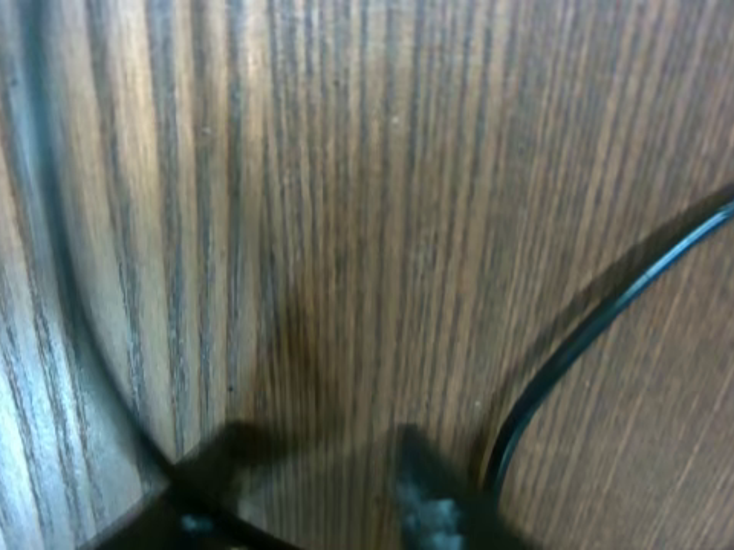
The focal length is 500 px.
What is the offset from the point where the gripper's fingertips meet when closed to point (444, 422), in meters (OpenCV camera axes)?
(0.024, -0.006, 0.001)

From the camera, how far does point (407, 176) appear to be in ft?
0.248

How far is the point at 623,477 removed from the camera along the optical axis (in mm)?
106

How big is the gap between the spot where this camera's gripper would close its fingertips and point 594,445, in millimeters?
55

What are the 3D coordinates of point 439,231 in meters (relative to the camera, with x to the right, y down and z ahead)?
(0.011, -0.007, 0.080)

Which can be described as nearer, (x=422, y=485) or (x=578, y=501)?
(x=422, y=485)

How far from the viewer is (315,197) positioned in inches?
2.98

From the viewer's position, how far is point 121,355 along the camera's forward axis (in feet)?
0.276

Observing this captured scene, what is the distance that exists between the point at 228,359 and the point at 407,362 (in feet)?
0.105

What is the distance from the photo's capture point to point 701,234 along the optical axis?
0.083 metres

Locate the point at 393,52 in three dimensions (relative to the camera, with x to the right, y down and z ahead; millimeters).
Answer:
(4, -30, 68)

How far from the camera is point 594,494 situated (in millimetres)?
108

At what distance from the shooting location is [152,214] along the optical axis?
0.243 ft

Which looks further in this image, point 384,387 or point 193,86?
point 384,387

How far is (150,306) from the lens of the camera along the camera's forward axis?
8.1 centimetres

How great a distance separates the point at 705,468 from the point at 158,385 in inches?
4.35

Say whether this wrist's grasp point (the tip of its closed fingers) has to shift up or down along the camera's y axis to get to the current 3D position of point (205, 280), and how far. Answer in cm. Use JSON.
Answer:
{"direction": "up", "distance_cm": 3.3}

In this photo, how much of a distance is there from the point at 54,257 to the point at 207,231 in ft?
0.084

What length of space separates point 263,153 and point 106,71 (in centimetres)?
2.4

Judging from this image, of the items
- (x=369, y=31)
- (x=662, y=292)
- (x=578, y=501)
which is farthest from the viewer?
(x=578, y=501)

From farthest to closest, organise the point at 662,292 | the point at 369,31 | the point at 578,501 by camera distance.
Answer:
the point at 578,501 → the point at 662,292 → the point at 369,31

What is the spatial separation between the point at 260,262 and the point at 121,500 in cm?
6.3

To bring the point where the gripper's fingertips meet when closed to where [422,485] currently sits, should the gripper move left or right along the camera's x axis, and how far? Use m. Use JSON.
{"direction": "right", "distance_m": 0.017}

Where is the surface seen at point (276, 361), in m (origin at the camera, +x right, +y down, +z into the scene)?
(-0.016, 0.015, 0.087)

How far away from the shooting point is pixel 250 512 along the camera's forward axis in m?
0.103

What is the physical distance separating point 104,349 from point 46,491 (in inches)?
1.56
